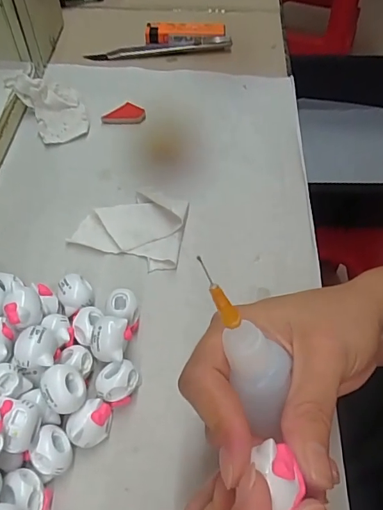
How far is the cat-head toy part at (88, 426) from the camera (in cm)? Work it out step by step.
Endpoints: (88, 399), (88, 449)
Real size ≈ 2.7 cm
Size in pixels = 449 - 399 = 50 px
Focal length ≈ 430 px
Depth = focal length * real size / size in pixels = 430 * 2.7 / 50 = 23.2 cm
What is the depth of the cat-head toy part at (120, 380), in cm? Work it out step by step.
Endpoints: (131, 362), (103, 401)
Real size ≈ 2.7 cm
Size in pixels = sqrt((131 - 103)^2 + (401 - 362)^2) = 48 px
Depth = focal length * real size / size in pixels = 430 * 2.7 / 48 = 24.2 cm
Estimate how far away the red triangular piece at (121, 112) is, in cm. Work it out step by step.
Endpoints: (101, 117), (145, 117)
Real size ≈ 3.9 cm
Size in pixels = 145 - 101 = 44 px
Depth = focal length * real size / size in pixels = 430 * 3.9 / 44 = 38.1 cm
